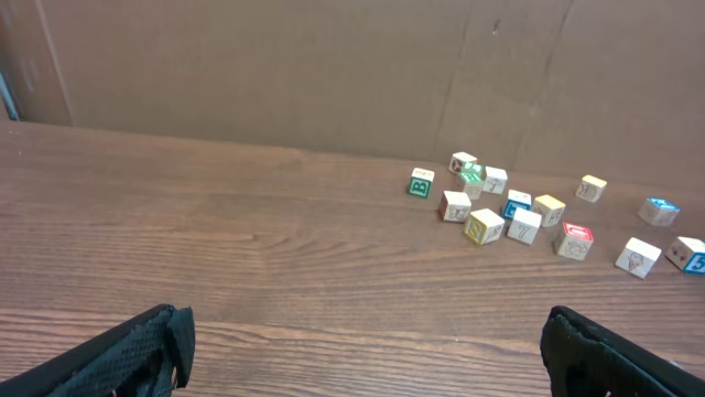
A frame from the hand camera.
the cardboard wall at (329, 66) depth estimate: 56.8 cm.
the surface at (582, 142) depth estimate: 62.2 cm.
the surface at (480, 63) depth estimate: 55.5 cm.
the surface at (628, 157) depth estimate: 63.6 cm.
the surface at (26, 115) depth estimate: 64.6 cm.
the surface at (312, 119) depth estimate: 61.4 cm.
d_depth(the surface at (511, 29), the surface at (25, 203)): 13.1 cm.
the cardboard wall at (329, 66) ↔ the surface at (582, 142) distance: 45.6 cm.
